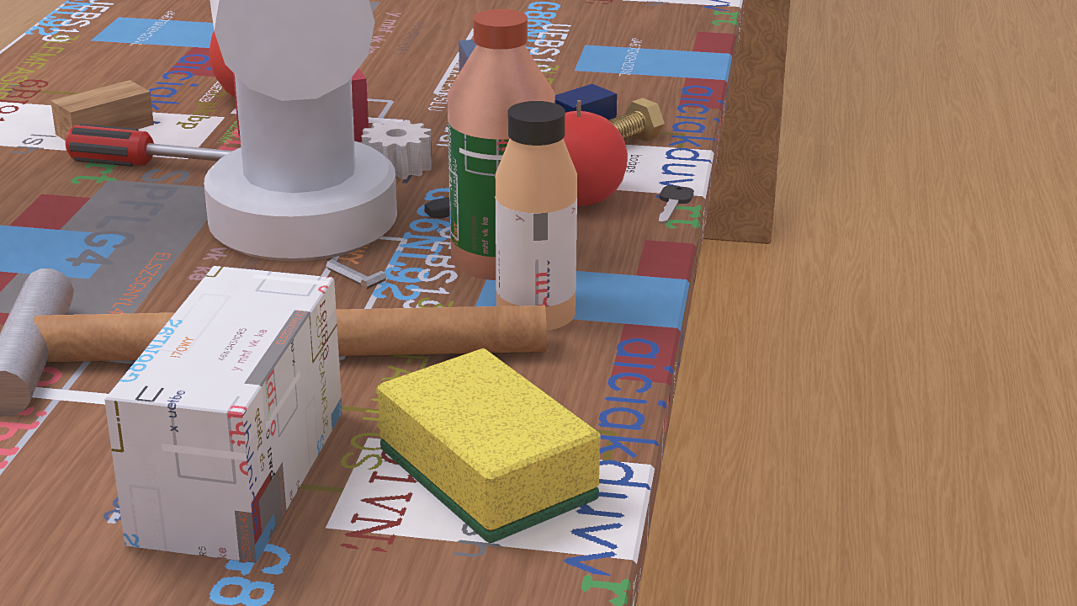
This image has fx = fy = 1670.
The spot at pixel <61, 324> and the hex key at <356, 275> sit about 17.2 cm from each other.
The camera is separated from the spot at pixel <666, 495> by 213.5 cm.
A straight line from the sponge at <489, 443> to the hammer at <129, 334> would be 22.9 cm long.
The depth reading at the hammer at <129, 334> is 86.6 cm.
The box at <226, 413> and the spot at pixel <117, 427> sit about 5.2 cm from each other.
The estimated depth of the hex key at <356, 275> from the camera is 95.8 cm.
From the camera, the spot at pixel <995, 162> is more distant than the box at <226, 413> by 238.2 cm.
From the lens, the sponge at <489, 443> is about 74.6 cm away.
